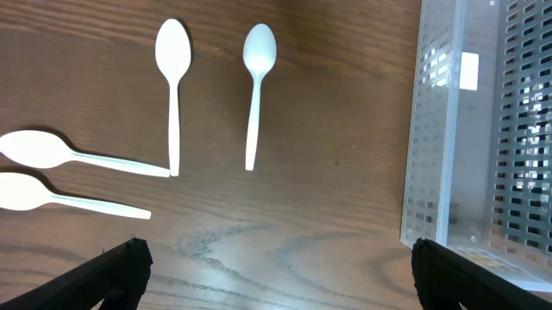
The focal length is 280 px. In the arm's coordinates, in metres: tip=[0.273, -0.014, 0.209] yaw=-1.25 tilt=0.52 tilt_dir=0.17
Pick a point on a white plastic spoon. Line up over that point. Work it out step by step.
White plastic spoon: at (26, 194)
Going straight down, the gripper lands at: (259, 197)
Gap right in the picture ≈ -0.244 m
Gap up in the picture ≈ 0.001 m
Picture right, in the arm's axes = (cos(yaw), sin(yaw)) = (cos(-1.25), sin(-1.25)) = (0.315, -0.949)
Picture up, in the arm's axes = (-sin(yaw), cos(yaw)) = (0.949, 0.315)
Move = gap right × picture right + gap up × picture up = -0.244 × (0.315, -0.949) + 0.001 × (0.949, 0.315) = (-0.076, 0.232) m
Target = tip + move = (0.273, -0.014) + (-0.076, 0.232) = (0.197, 0.218) m
Distance to move = √((-0.076)² + 0.232²) = 0.244 m
Lined up to begin with (within 0.02 m)? 0.244 ≥ 0.02, so no
